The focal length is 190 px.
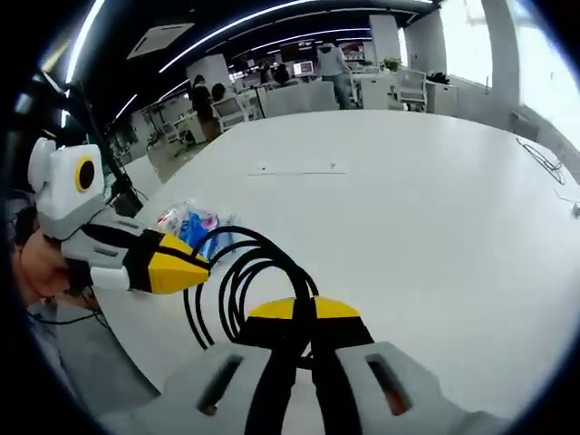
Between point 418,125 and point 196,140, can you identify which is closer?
point 418,125

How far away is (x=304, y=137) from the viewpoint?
26.17 inches

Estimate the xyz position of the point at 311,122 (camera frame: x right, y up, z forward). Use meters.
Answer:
(0.053, 0.396, 0.789)

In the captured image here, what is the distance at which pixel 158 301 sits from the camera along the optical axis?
0.269 meters

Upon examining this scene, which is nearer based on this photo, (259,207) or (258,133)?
(259,207)

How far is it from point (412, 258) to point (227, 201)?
42.2 cm

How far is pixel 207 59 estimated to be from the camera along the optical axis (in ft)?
11.730

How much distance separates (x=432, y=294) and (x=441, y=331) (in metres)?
0.058

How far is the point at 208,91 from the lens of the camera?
8.568ft

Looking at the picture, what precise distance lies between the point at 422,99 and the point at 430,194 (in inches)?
114.48

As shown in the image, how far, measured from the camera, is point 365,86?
2263mm

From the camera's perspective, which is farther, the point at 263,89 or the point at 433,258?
the point at 263,89

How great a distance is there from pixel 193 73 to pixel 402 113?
5.705m

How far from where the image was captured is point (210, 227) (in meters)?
0.371

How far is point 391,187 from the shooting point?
37.3 cm

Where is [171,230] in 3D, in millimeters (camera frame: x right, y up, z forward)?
(-307, -46, 384)

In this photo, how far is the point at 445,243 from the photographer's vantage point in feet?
0.812
